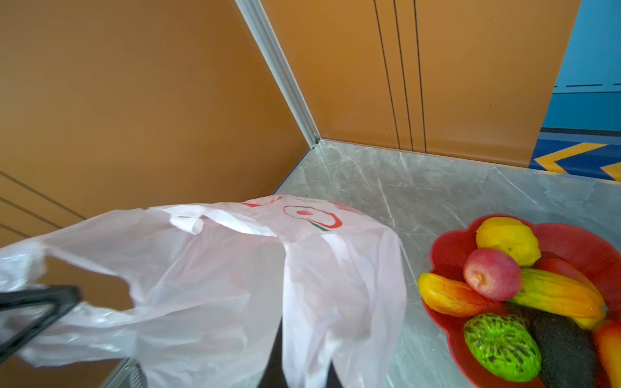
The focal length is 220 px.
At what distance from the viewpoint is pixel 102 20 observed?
42.8cm

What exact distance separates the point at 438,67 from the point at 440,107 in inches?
3.38

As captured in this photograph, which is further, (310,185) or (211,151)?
(310,185)

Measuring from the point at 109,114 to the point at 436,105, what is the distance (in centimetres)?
71.7

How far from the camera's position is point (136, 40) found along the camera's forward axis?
1.532 feet

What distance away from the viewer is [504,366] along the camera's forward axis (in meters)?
0.253

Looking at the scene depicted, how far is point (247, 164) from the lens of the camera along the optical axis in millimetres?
713

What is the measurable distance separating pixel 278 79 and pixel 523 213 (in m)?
0.689

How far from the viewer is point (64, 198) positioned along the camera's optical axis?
0.450 m

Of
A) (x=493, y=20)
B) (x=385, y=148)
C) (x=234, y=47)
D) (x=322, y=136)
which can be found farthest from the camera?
(x=322, y=136)

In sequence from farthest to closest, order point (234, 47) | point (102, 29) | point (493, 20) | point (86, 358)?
1. point (234, 47)
2. point (102, 29)
3. point (493, 20)
4. point (86, 358)

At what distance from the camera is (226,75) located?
606 mm

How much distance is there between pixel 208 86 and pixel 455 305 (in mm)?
680

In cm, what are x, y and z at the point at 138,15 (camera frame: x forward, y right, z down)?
(46.1, -34.9, -34.2)

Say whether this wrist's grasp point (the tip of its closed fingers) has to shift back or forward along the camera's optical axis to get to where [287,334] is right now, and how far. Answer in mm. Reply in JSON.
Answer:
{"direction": "back", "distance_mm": 21}

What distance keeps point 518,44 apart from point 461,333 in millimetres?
421

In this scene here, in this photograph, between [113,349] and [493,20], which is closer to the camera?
[113,349]

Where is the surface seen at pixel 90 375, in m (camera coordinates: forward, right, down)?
(0.557, -0.544, 0.451)

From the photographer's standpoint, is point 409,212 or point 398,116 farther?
point 398,116

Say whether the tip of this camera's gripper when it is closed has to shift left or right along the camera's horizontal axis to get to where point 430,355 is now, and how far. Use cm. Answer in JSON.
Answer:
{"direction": "right", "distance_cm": 19.8}

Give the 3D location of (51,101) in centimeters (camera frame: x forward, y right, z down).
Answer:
(40.9, -47.3, -15.3)

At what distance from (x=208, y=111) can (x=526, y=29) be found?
65.3cm

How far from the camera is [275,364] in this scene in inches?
2.47

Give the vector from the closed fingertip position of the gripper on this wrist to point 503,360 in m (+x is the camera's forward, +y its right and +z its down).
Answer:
(0.160, 0.235, 0.139)

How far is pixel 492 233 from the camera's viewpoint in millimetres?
324

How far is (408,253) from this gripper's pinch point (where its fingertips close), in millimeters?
414

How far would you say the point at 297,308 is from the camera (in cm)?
7.9
